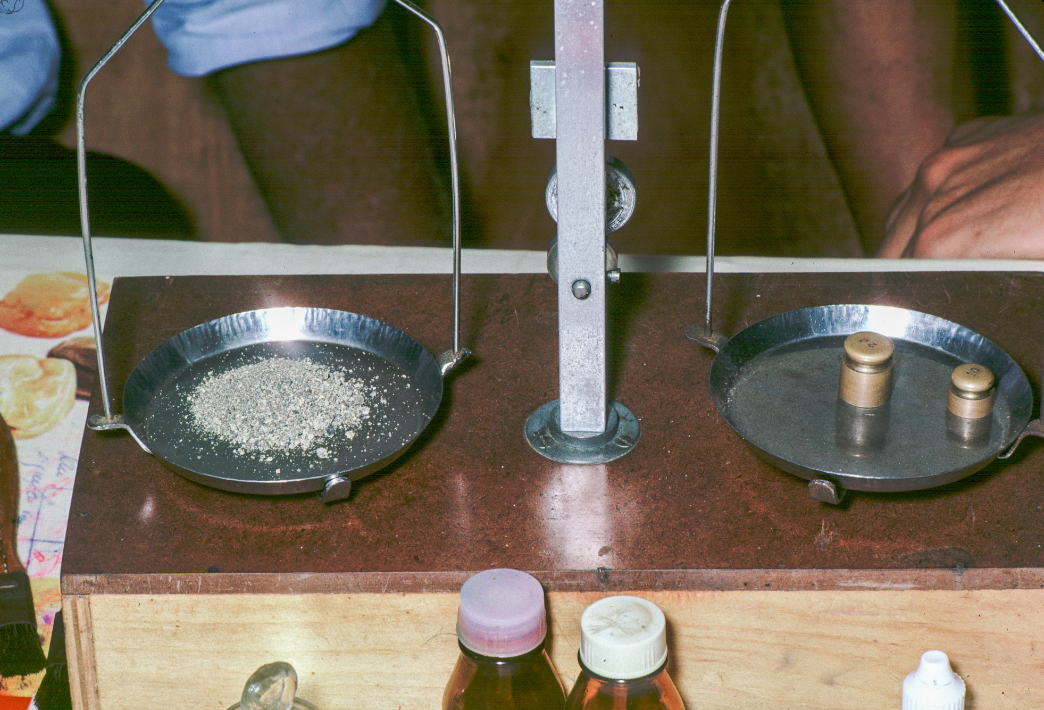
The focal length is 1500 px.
Pick the nearer of the white powder pile and the white bottle cap seen at 622,638. Tell me briefly.
Should be the white bottle cap.
Depth of the small brass weight seen at 867,369 from the viewer? In inches, please. Roughly is fine. Tell me briefly.
Somewhere near 22 inches.
Out of the pink bottle cap seen at 501,613 and the metal base plate, which is closer in? Tell me briefly.
The pink bottle cap sits closer.
Estimate how far from the lens the metal weighing pan seen at 845,433 is. In inches, please. Roughly is fine. Tell me briefly.
Maybe 22 inches.
So how far away from us is the spot at pixel 486,499 in this picture? In inches, please. Roughly is fine. Tell me briefly.
About 22 inches from the camera.
